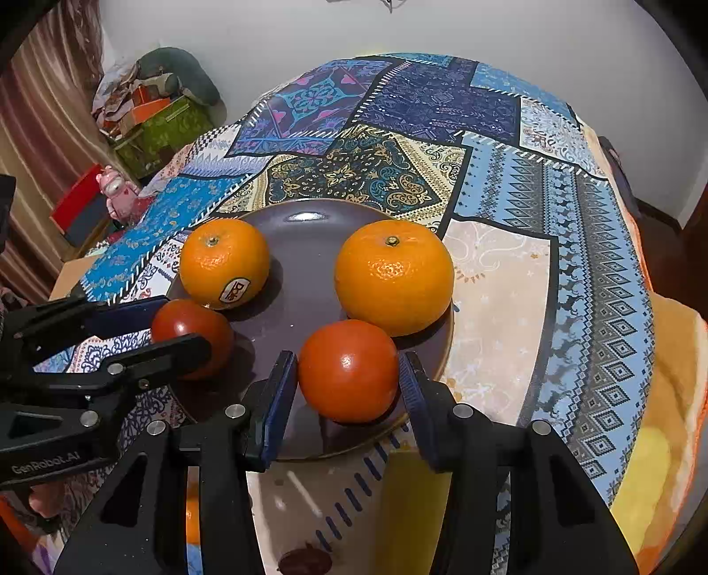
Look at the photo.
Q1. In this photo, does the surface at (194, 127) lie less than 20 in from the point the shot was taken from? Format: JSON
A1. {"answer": false}

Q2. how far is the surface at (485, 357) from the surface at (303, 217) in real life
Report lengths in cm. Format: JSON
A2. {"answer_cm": 16.9}

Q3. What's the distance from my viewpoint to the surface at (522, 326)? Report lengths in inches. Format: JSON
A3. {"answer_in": 5.5}

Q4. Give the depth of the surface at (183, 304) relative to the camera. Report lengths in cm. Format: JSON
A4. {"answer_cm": 12.6}

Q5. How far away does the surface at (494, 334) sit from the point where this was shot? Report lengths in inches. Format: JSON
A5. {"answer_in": 5.7}

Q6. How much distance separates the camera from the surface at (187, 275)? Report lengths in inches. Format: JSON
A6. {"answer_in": 6.0}

